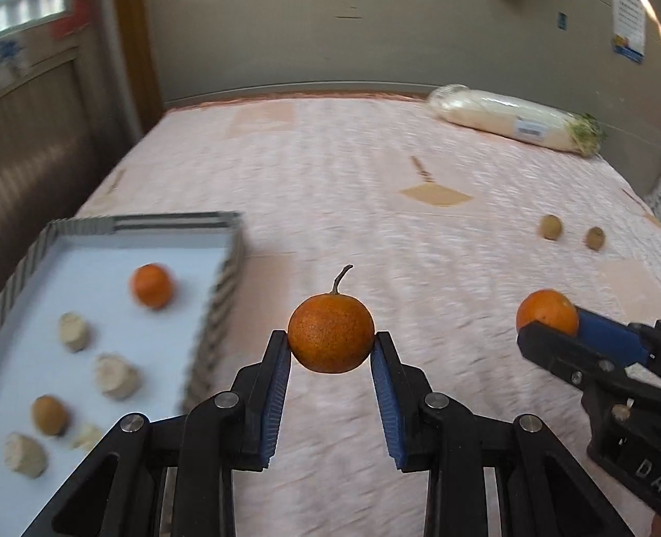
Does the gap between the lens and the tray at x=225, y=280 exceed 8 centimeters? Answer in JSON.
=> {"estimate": true}
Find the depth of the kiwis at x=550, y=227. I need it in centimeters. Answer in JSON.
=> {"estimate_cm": 25}
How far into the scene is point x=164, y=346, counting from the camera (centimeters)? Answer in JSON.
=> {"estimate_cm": 19}
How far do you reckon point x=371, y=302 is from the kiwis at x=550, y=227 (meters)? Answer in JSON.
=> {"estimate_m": 0.20}
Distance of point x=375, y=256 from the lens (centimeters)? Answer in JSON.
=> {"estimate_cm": 25}
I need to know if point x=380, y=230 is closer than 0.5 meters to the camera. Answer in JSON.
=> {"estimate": true}
